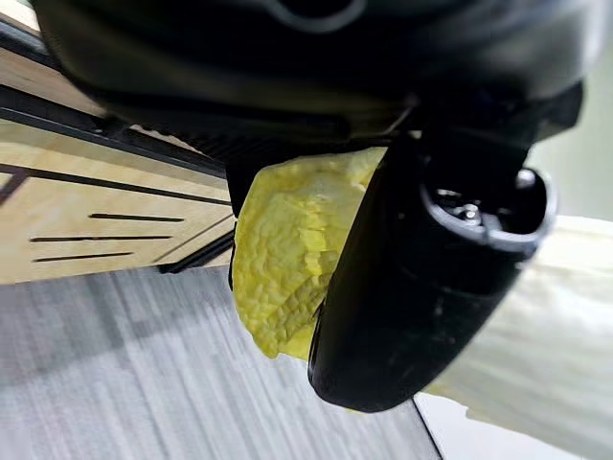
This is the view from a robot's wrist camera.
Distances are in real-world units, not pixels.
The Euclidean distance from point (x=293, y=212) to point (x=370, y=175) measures 2.6cm.
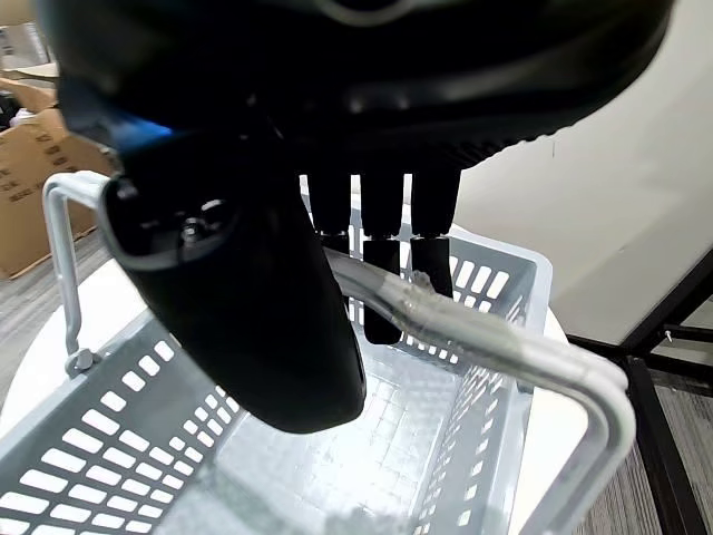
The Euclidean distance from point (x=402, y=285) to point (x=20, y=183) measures 144.1cm.
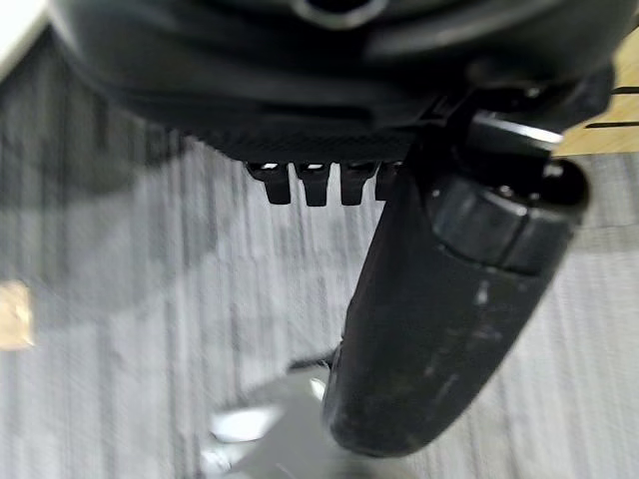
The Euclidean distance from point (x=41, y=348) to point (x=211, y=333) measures 32.8cm.
